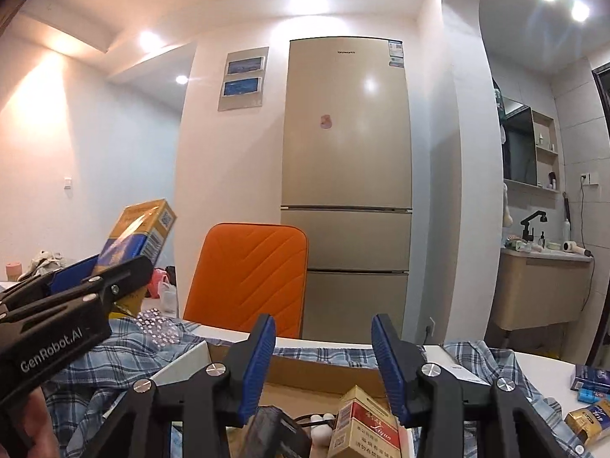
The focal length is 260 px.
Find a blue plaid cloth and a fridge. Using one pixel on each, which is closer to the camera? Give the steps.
Blue plaid cloth: at (120, 351), depth: about 24.2 cm
Fridge: at (348, 164), depth: about 97.7 cm
Compare the depths: 24.2 < 97.7
Closer to the camera: blue plaid cloth
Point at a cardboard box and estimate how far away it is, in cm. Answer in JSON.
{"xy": [303, 388], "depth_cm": 27.7}
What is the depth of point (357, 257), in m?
1.02
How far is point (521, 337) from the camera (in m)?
1.48
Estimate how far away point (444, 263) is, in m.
1.23
